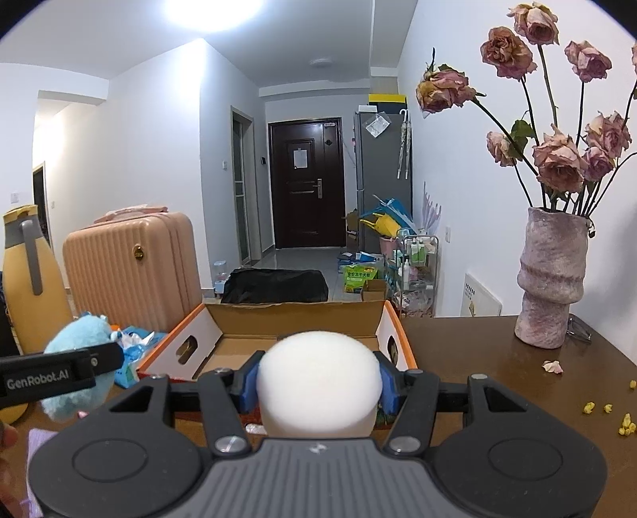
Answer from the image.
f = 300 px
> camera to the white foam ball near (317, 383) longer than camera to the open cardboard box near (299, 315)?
No.
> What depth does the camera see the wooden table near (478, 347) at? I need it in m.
0.454 meters.
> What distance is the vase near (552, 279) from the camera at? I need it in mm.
374 millimeters.
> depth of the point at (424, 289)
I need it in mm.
2032 millimeters.
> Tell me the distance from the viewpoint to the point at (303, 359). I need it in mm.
114 millimeters.
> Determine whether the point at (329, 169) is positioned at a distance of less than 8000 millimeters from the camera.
Yes.
